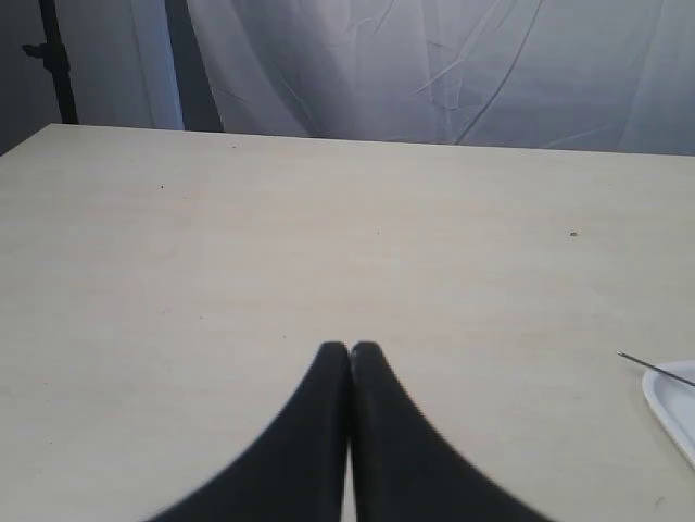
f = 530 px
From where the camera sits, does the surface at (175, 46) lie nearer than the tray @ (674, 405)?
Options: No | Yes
No
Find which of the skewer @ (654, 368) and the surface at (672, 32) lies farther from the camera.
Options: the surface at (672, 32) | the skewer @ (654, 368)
the surface at (672, 32)
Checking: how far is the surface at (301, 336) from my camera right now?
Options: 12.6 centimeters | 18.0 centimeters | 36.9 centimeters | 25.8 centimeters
36.9 centimeters
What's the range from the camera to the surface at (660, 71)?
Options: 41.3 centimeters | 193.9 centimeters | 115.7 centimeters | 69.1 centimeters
69.1 centimeters
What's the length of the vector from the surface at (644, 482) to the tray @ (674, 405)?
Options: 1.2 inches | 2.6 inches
2.6 inches
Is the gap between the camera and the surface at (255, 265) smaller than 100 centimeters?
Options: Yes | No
Yes
